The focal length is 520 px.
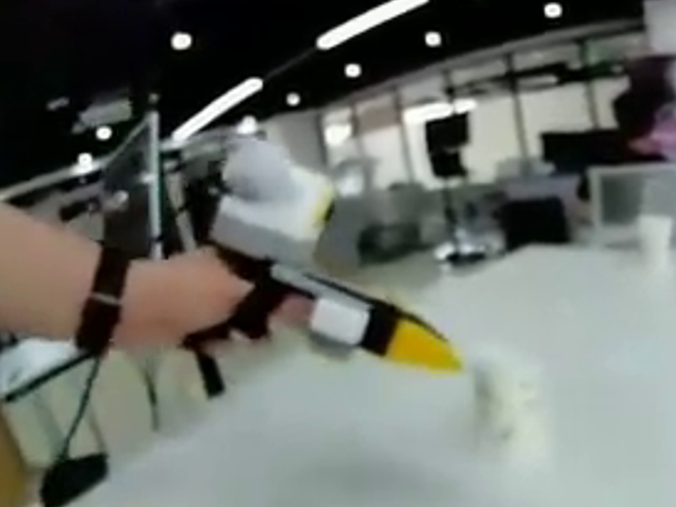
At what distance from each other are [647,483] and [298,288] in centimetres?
27.2

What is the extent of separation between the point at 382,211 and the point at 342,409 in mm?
4744

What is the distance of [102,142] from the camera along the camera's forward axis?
5.63 m

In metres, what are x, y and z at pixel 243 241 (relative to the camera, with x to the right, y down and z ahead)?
(-0.060, -0.009, 0.332)

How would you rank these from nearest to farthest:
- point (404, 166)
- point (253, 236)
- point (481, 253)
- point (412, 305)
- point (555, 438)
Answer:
point (253, 236) → point (555, 438) → point (412, 305) → point (481, 253) → point (404, 166)

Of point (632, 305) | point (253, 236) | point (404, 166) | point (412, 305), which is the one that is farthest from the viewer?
point (404, 166)

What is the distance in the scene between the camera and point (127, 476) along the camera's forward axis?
0.53 meters

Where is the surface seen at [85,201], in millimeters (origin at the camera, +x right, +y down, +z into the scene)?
(-2915, -746, 5584)

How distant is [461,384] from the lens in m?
0.54

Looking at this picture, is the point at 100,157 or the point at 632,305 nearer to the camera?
the point at 632,305

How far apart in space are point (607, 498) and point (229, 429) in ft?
1.41

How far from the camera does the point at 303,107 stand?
5.71 m

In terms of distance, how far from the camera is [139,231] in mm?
697

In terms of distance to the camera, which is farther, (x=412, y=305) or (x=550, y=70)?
(x=550, y=70)

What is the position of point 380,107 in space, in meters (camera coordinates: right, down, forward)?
(0.390, -1.587, 5.533)

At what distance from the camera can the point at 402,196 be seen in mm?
5207

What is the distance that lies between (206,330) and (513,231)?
14.738 feet

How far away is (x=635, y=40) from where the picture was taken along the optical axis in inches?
172.19

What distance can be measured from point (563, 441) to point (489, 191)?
187.27 inches

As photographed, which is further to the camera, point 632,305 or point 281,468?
point 632,305

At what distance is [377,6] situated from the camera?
4.48 meters

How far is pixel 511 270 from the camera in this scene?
1039 mm

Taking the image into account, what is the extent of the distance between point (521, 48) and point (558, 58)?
392 mm
